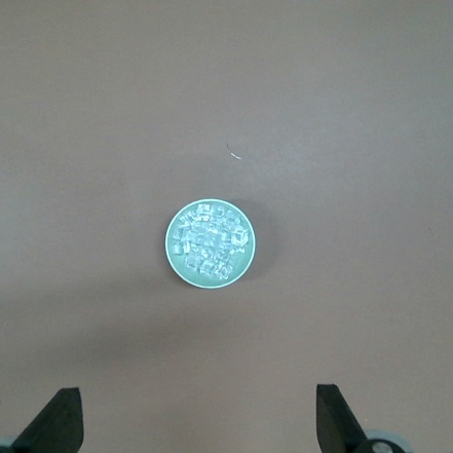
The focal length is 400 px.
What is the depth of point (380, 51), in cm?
61.1
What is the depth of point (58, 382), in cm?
66.7
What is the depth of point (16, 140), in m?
0.62
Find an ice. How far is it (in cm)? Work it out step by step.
Pixel: (210, 239)
Edge pixels: (194, 272), (225, 206)
Span in the image = √((225 - 194)² + (272 - 206)²) = 73 px
Physical span ≈ 11.1 cm
Depth = focal length · physical span / span in the image = 400 · 11.1 / 73 = 60.8 cm
